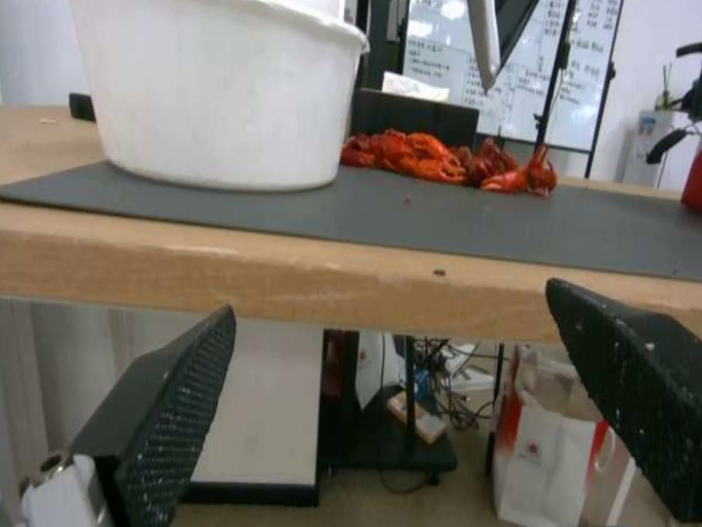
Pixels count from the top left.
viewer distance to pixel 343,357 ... 1139 millimeters.
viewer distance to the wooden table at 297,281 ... 169 millimeters.
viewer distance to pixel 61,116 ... 539 millimeters.
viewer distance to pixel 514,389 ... 1056 millimeters.
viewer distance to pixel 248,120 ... 242 millimeters.
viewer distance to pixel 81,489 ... 60 millimeters.
